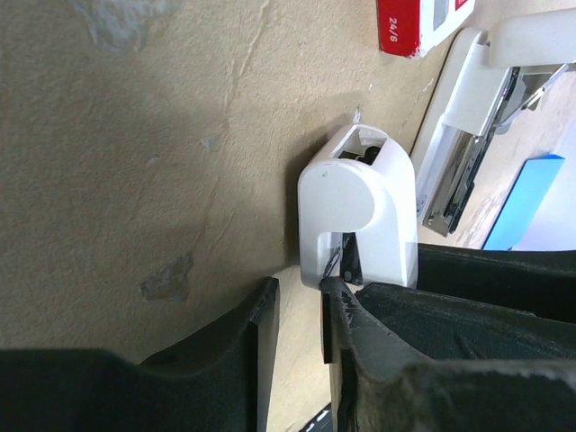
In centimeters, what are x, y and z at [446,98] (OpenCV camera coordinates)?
(7.4, -5.4, 17.2)

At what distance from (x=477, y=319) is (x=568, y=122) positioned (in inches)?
24.98

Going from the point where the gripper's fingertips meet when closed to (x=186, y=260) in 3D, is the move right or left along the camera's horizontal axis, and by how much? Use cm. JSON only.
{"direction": "left", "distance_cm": 3.5}

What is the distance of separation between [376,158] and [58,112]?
8.0 cm

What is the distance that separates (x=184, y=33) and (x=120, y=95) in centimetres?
1.9

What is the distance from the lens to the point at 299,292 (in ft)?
0.57

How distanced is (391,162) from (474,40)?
8.9cm

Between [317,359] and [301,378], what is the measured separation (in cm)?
1.5

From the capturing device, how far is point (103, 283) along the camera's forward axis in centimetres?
9.7

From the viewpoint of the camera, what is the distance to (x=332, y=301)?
11.5cm

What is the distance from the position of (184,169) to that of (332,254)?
0.199 feet

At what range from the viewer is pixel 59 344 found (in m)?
0.10

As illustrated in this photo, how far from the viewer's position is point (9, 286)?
0.08 metres

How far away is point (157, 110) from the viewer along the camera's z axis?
86 millimetres

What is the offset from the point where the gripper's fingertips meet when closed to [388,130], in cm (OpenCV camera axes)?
(3.7, -6.3, 1.5)

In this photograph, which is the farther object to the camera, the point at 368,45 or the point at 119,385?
the point at 368,45

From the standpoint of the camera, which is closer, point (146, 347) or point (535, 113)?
point (146, 347)

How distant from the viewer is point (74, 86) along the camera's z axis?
0.07m

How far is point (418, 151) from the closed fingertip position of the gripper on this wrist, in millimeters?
91

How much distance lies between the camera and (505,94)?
161 millimetres

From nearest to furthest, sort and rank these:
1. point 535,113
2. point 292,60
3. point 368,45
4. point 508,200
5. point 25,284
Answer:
point 25,284, point 292,60, point 368,45, point 535,113, point 508,200

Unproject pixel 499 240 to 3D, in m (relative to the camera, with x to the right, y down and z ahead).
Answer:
(0.318, 0.037, 0.550)

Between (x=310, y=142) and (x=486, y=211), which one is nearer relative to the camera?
(x=310, y=142)

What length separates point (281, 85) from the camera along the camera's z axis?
108 mm

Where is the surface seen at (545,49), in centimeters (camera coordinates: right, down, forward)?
(10.2, -6.6, 14.3)

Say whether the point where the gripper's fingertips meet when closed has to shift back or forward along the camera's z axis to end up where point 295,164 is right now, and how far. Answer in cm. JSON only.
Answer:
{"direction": "back", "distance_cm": 2.0}

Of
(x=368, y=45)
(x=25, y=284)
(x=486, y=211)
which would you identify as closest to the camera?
(x=25, y=284)
